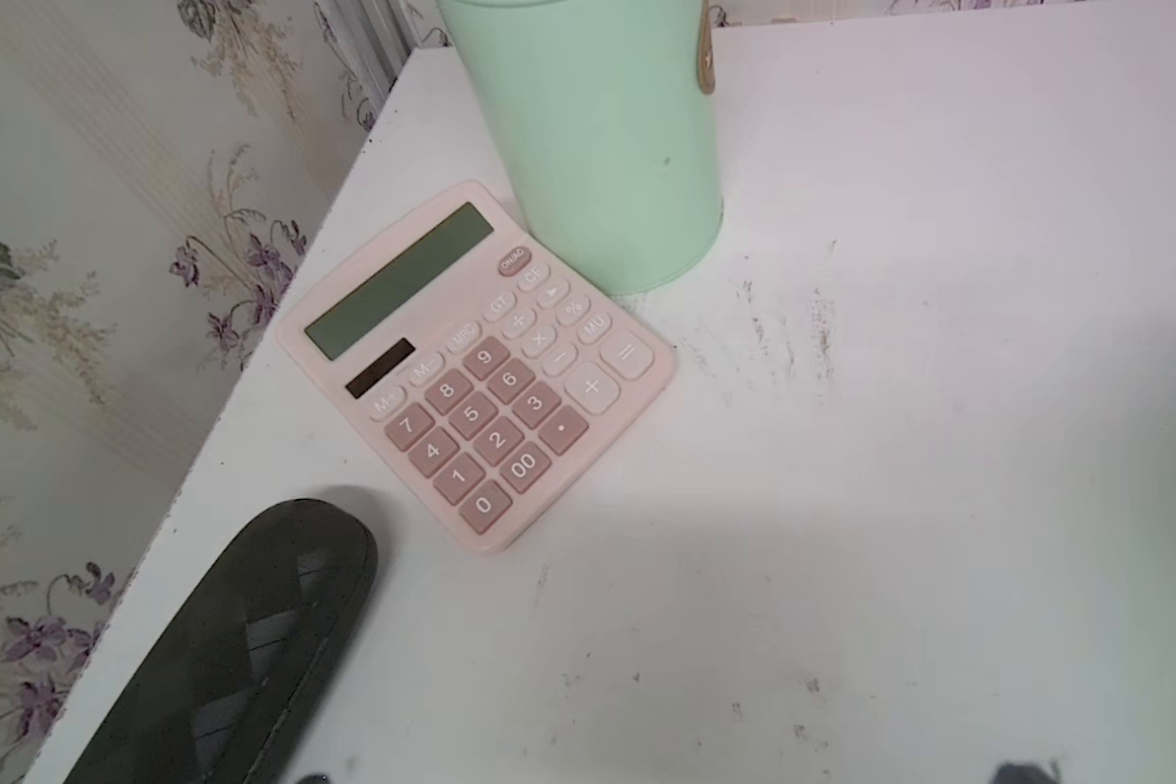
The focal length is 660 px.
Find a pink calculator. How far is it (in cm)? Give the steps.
Position in the image: (477, 361)
Edge pixels: (376, 449), (565, 265)
Size in pixels = √((565 − 376)² + (449 − 265)²) = 264 px
Actual size ≈ 11.3 cm
Distance from the camera = focal length × actual size / size in pixels = 660 × 11.3 / 264 = 28.3 cm
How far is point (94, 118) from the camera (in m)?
0.319
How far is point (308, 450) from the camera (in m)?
0.305
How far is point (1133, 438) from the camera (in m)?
0.250
